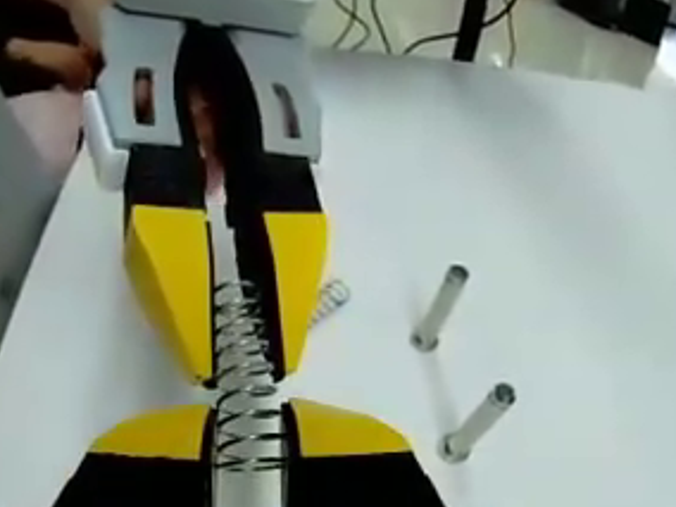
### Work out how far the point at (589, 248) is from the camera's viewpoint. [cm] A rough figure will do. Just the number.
38

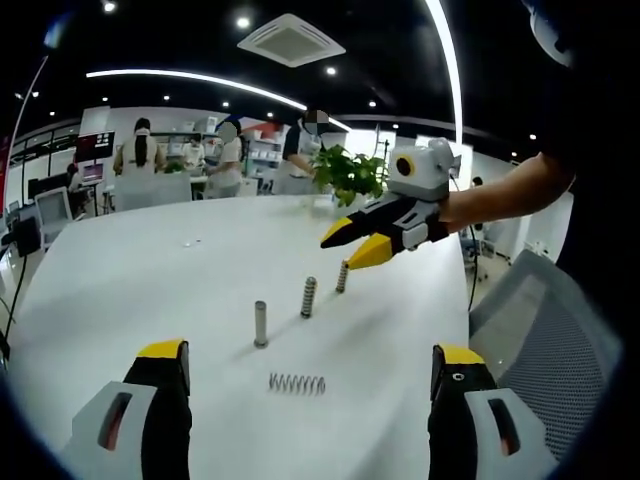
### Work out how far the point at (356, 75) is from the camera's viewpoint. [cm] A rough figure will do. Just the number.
277

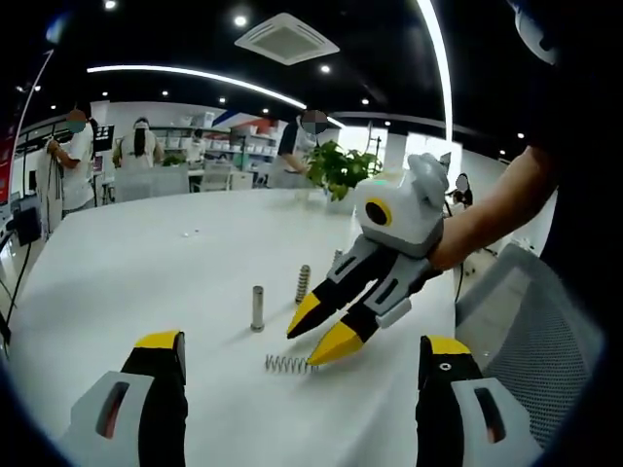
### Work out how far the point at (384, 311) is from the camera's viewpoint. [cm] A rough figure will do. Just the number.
15

